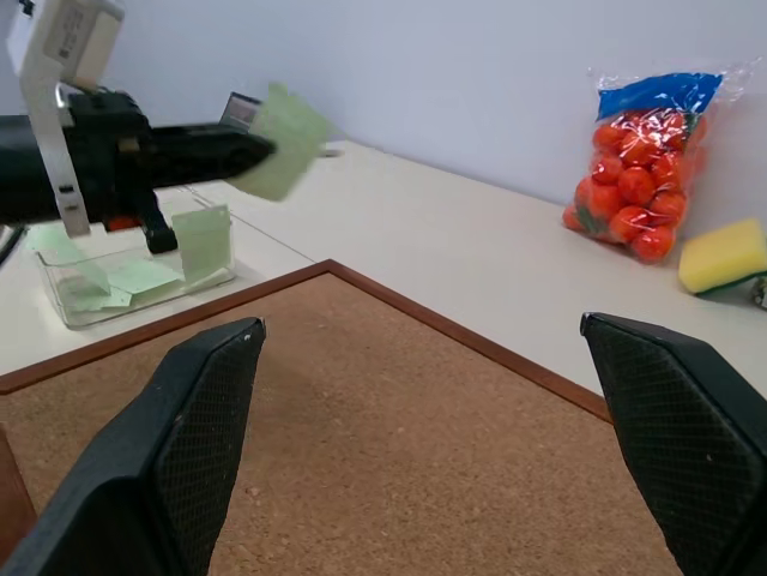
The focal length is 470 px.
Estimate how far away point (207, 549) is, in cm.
6.9
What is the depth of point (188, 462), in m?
0.064
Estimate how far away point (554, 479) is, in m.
0.240
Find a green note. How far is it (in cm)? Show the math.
Position in the image: (278, 141)
Endpoints: (260, 196), (303, 102)
Apparent span = √((303 − 260)² + (196 − 102)²) = 103 px
Physical span ≈ 6.8 cm
Depth = focal length × physical span ÷ apparent span = 470 × 6.8 ÷ 103 = 31.0 cm
